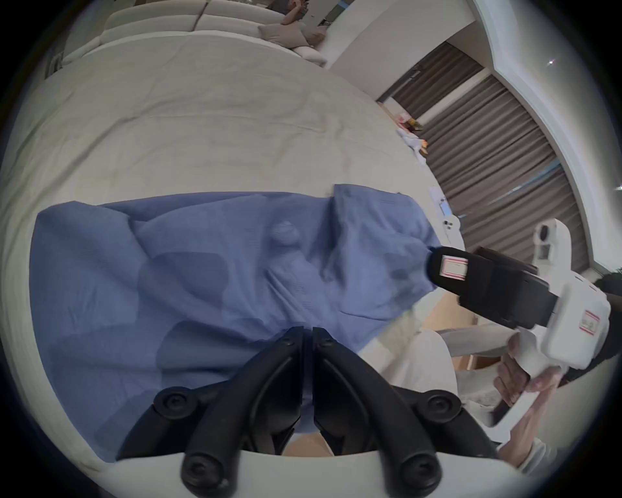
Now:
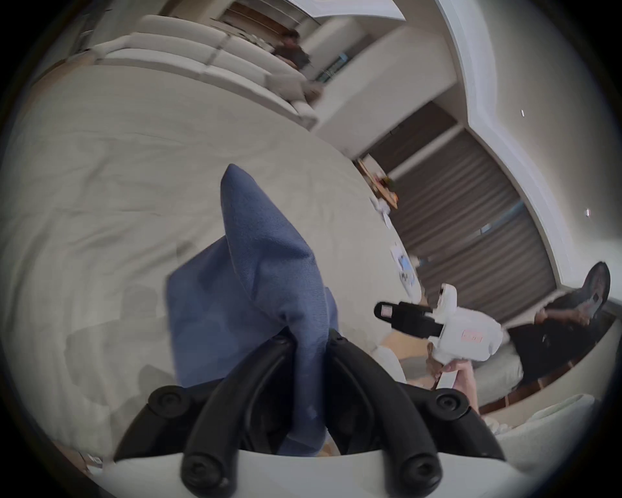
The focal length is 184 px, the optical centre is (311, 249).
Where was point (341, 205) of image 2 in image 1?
[360, 123]
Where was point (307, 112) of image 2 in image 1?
[312, 55]
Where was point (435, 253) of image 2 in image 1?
[468, 210]
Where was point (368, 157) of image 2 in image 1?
[390, 99]
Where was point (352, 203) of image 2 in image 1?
[375, 127]
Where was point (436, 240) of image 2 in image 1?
[468, 194]
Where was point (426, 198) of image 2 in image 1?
[456, 148]
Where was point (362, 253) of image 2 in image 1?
[395, 182]
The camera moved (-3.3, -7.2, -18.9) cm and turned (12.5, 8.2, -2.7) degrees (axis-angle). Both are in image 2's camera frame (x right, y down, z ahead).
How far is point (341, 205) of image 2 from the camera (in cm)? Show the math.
Match in image 1: (360, 123)
Lens distortion: too large to triangulate
Depth ≈ 68.9 cm
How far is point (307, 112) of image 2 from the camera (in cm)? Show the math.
Match in image 1: (312, 55)
Lens distortion: too large to triangulate
Depth ≈ 163.1 cm
